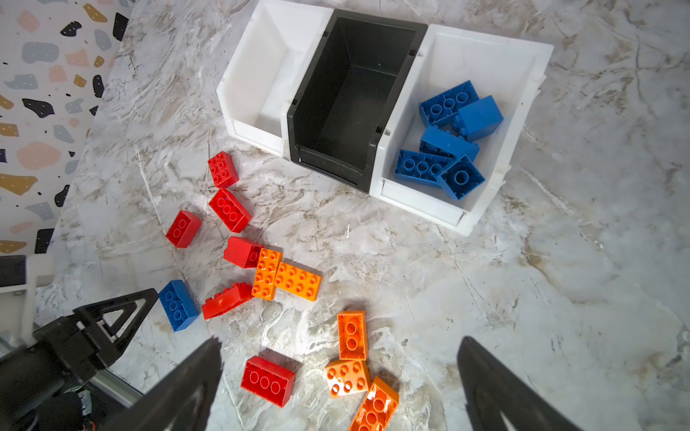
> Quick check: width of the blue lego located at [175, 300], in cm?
4.3
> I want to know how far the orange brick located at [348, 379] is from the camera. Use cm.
28.2
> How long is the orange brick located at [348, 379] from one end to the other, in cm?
5.0
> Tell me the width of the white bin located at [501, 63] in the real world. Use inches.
4.7
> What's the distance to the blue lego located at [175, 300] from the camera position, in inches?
14.5
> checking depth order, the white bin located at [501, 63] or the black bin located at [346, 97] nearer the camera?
white bin
